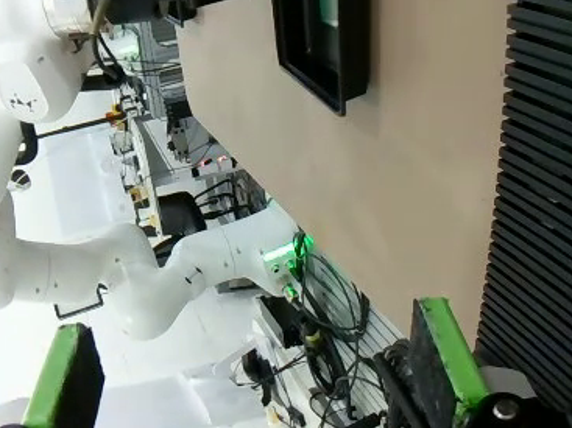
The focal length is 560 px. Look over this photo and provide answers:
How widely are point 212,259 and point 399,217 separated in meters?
0.647

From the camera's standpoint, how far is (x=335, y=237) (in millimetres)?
610

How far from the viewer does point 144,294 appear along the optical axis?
1019 millimetres

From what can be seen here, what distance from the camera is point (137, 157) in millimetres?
2718

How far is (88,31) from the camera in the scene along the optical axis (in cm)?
47.1

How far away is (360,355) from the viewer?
39.99 inches

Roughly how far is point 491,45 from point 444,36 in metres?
0.044

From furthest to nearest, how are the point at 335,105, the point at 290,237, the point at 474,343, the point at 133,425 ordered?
the point at 133,425
the point at 290,237
the point at 335,105
the point at 474,343

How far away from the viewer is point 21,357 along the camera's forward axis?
346.4 centimetres

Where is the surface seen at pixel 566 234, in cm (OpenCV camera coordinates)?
(14.6, 1.2, 26.9)

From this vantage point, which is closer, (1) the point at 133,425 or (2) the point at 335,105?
(2) the point at 335,105

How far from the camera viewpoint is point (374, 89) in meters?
0.446

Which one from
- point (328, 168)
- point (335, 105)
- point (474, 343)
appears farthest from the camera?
point (328, 168)

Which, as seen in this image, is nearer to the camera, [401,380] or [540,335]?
[540,335]

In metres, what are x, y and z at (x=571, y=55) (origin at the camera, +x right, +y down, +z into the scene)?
(0.133, -0.072, 0.232)

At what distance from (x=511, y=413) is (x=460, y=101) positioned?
28.7 centimetres

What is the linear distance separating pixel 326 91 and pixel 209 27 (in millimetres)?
450

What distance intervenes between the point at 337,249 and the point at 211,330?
3.212 m

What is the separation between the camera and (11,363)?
3.422 metres

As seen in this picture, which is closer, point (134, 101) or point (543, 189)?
point (543, 189)

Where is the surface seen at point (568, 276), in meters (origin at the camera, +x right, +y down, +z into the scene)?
(0.151, 0.035, 0.277)

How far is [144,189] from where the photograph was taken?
2703 millimetres

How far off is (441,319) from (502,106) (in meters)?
0.197
